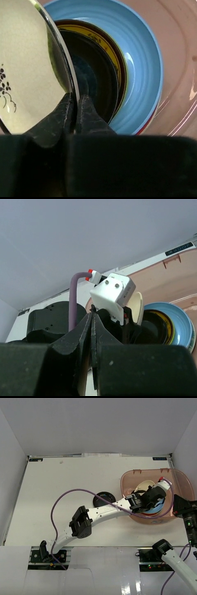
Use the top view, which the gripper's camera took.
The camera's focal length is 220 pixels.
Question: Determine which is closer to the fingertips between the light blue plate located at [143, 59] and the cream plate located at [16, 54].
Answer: The cream plate

